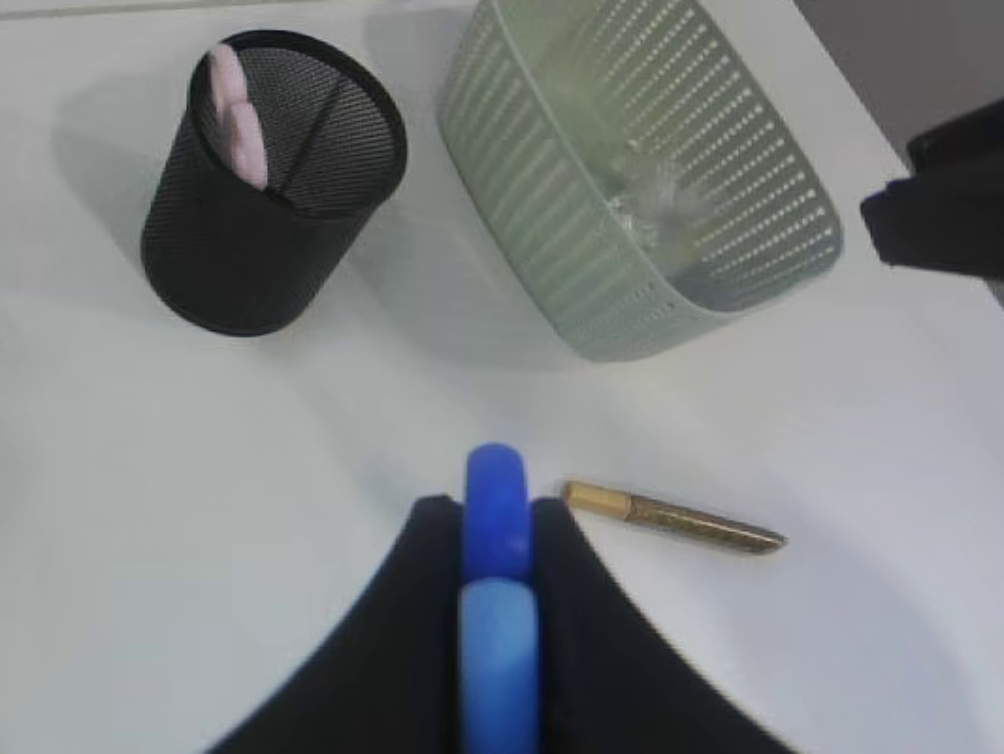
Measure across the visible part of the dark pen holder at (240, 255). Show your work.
Physical size ≈ 12.6 cm
Opposite edges: (231, 334), (322, 45)
Size in pixels = sqrt((322 - 231)^2 + (334 - 45)^2) = 303 px
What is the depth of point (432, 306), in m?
0.458
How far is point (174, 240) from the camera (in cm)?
36.5
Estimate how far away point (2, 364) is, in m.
0.354
